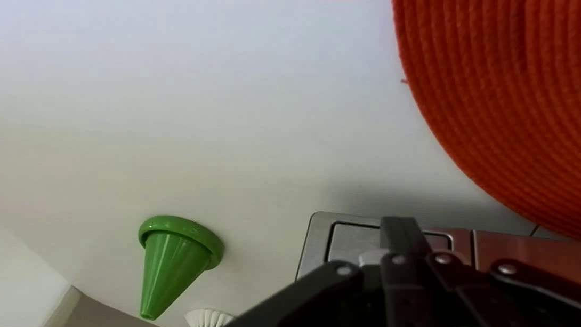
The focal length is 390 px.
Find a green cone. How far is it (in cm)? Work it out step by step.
Pixel: (184, 248)
Edges: (144, 268), (214, 266)
Apparent size = sqrt((214 - 144)^2 + (268 - 266)^2) = 70 px
Real size ≈ 5.6 cm
Distance from the camera = focal length * real size / apparent size = 390 * 5.6 / 70 = 31.2 cm
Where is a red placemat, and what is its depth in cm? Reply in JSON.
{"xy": [537, 73], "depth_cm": 16.1}
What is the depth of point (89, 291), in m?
0.477
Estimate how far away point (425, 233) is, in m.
0.211
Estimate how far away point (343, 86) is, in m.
0.185
